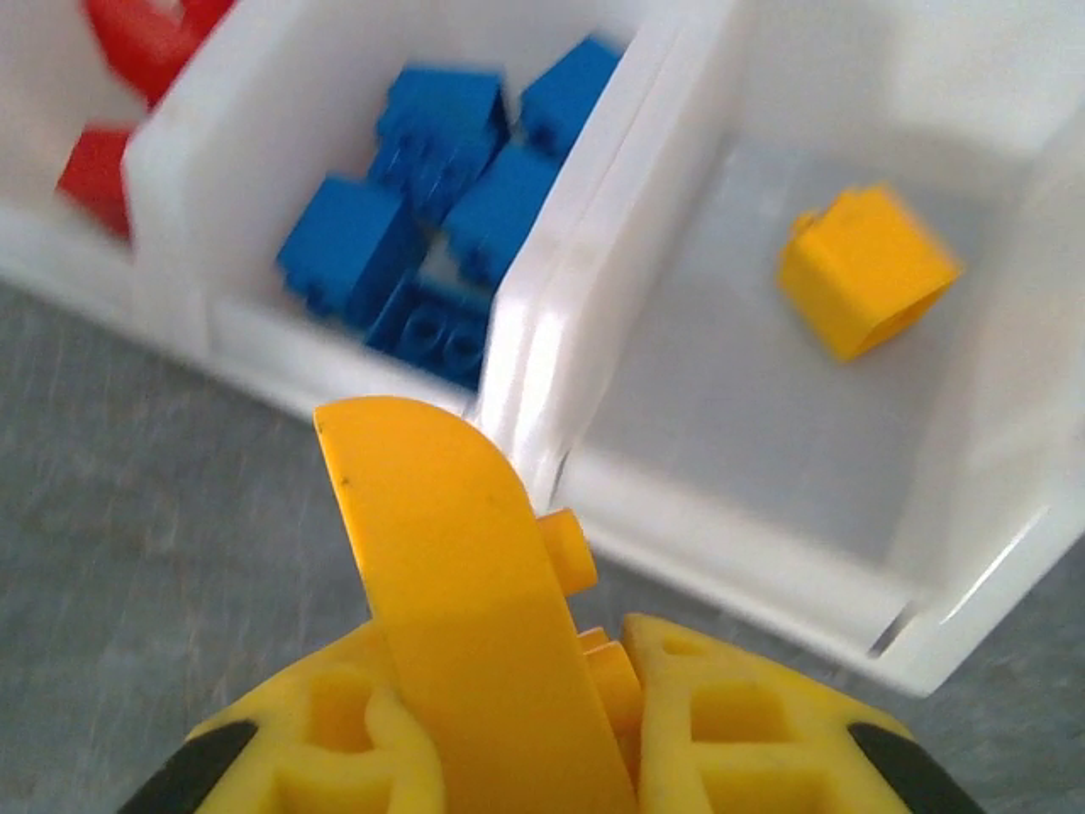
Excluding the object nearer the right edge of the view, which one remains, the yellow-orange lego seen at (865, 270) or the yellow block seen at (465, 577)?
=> the yellow block
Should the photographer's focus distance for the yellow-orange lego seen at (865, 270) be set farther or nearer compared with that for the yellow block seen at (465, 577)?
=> farther
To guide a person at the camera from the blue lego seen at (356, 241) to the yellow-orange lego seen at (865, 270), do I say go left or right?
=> right
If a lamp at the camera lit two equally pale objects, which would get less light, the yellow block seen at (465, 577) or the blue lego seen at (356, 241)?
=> the blue lego
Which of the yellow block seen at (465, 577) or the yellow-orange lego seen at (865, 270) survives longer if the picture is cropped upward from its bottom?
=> the yellow-orange lego
